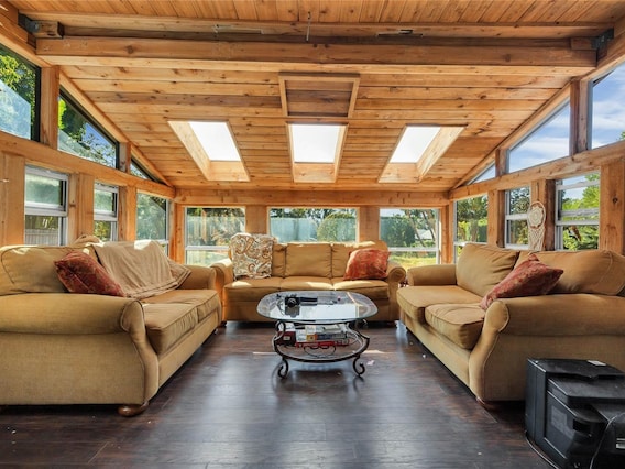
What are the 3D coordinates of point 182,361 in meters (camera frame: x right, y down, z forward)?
(-0.94, 0.92, 2.44)

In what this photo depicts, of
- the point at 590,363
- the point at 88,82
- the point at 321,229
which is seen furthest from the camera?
the point at 321,229

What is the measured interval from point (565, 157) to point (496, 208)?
1.13 m

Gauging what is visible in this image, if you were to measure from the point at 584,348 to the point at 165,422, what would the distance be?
8.14 ft

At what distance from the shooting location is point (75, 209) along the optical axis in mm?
3174

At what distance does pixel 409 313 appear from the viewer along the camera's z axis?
9.74 feet

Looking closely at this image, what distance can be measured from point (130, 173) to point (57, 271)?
2.25 meters

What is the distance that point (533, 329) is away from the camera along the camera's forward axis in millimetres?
1943

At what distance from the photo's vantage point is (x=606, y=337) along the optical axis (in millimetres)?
1985

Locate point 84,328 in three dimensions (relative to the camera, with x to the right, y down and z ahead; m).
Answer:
(-1.28, 0.53, 1.90)

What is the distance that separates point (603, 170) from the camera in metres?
2.62

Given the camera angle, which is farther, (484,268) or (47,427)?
(484,268)

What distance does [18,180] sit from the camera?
2512mm

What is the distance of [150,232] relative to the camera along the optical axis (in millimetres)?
4695

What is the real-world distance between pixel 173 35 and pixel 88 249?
1.81m

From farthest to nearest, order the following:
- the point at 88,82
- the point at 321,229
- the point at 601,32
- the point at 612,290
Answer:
the point at 321,229 > the point at 88,82 > the point at 601,32 > the point at 612,290

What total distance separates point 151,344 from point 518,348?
2.23 m

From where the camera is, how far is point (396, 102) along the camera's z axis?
336 centimetres

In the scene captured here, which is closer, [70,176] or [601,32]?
[601,32]

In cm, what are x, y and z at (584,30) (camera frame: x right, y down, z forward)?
(213, -160, 259)

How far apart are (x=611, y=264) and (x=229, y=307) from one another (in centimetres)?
326

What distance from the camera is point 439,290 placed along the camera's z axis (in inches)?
128
